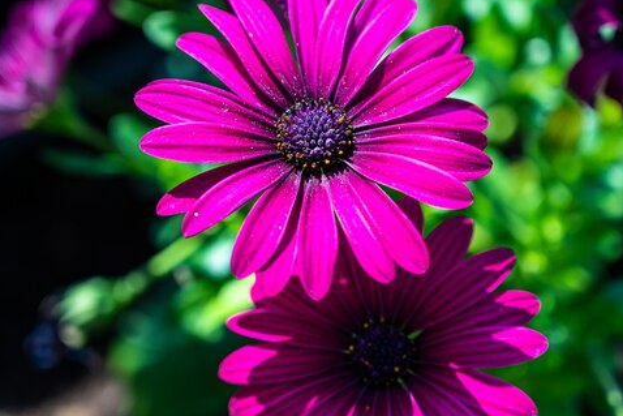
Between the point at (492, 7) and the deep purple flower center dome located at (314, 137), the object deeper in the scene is the point at (492, 7).
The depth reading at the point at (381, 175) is 21.8cm.
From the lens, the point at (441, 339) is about 22.9cm away.
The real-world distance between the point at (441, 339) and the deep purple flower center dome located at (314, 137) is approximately 4.2cm.
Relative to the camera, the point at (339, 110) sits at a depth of 23.1cm.
